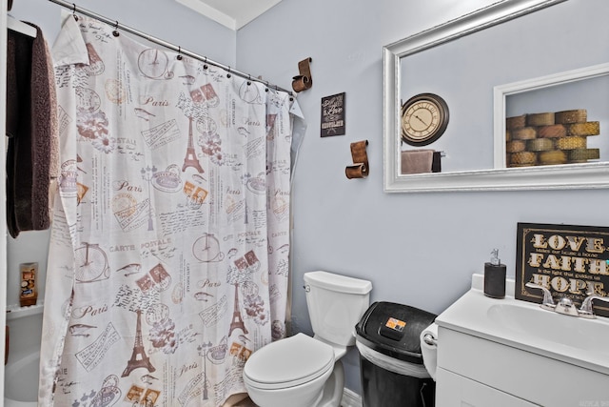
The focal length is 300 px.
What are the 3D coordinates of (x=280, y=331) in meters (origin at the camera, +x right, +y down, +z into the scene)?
(-0.16, 0.85, 2.02)

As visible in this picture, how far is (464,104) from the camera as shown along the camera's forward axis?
138cm

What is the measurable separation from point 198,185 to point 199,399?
1.16 meters

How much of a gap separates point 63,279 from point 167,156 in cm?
68

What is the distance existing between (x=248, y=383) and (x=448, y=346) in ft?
3.00

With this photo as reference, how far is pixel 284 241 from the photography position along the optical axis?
6.64 ft

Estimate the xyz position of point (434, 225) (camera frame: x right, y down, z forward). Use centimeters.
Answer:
(63, 11, 146)

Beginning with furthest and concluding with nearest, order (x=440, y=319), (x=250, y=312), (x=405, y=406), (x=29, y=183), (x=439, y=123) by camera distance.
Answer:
(x=250, y=312)
(x=439, y=123)
(x=405, y=406)
(x=440, y=319)
(x=29, y=183)

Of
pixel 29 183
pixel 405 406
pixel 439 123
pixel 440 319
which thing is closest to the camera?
pixel 29 183

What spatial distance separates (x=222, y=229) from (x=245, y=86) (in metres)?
0.87

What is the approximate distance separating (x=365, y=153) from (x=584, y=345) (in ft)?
3.84

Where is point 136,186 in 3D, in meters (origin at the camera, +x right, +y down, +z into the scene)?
(-0.78, -0.08, 1.40)

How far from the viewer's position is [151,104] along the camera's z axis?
147 centimetres

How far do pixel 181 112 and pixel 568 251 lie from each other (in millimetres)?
1782

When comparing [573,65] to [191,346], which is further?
[191,346]

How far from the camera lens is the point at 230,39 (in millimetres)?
2580

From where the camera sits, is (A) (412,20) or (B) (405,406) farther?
(A) (412,20)

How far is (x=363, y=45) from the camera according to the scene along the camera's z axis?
5.66 feet

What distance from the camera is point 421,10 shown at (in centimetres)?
150

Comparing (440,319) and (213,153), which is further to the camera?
(213,153)

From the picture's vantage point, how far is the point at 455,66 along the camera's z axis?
4.63ft

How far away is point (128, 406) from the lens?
1399 mm

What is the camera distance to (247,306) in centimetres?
186
